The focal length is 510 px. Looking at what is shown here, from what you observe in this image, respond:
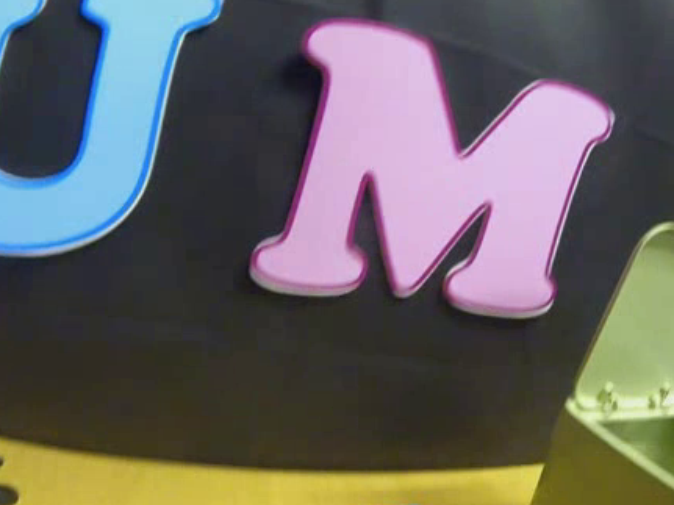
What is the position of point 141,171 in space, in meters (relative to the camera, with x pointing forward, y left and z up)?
(0.419, 0.174, 0.086)

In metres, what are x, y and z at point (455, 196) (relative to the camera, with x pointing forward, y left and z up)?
(0.492, -0.118, 0.066)

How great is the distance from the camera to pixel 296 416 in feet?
1.784

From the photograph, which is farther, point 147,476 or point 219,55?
point 147,476

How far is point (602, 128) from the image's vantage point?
1.645 feet

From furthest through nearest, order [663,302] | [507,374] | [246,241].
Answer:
[507,374]
[246,241]
[663,302]

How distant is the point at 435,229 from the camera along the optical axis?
497 millimetres

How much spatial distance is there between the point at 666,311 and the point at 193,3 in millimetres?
517

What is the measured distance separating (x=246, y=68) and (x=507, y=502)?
26.12 inches

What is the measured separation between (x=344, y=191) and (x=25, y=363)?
40.1cm

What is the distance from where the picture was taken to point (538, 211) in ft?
1.684

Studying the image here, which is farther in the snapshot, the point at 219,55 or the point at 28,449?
the point at 28,449

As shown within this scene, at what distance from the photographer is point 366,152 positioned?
461mm

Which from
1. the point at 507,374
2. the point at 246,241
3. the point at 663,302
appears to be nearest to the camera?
the point at 663,302

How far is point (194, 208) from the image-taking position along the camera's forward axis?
0.447m

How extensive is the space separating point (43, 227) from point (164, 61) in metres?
0.198

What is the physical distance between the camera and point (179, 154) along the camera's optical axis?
428 mm

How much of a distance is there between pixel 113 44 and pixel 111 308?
0.929ft

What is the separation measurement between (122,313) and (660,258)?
0.497 m

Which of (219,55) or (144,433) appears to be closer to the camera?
(219,55)

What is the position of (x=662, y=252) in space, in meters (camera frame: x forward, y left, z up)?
(0.349, -0.264, 0.009)

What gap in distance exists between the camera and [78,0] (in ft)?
1.162

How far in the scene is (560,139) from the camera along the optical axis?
19.56 inches
